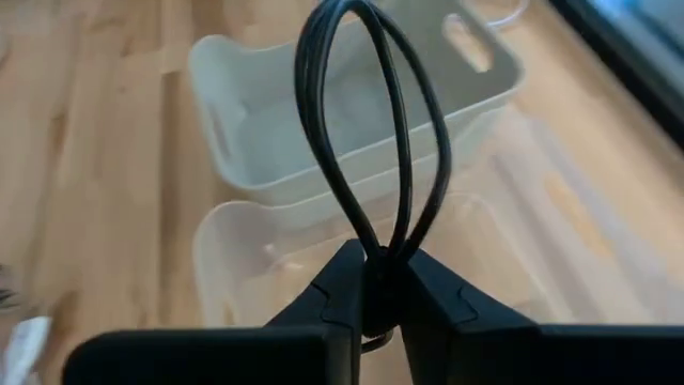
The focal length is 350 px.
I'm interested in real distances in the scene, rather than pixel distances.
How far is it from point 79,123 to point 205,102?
0.19 metres

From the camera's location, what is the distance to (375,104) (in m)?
0.31

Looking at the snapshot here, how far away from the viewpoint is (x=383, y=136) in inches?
11.45

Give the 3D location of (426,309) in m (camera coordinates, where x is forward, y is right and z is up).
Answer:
(0.070, 0.016, -0.023)

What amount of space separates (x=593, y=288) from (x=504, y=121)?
14.4cm

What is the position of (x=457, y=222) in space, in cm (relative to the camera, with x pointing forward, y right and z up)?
(25.4, 8.0, -2.2)

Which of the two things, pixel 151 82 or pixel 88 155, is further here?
pixel 151 82

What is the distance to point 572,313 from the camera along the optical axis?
0.720 feet

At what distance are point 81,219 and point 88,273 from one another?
0.159 feet

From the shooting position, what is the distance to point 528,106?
30.1 centimetres

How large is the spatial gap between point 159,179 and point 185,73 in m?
0.12

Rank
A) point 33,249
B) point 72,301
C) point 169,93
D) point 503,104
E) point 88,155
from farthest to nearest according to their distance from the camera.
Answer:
point 169,93, point 88,155, point 33,249, point 72,301, point 503,104

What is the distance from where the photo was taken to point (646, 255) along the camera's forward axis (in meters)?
0.23

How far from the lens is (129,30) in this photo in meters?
0.39

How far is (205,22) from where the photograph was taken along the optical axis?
385 millimetres

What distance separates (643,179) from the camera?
10.31 inches

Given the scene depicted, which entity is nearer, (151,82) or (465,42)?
(465,42)
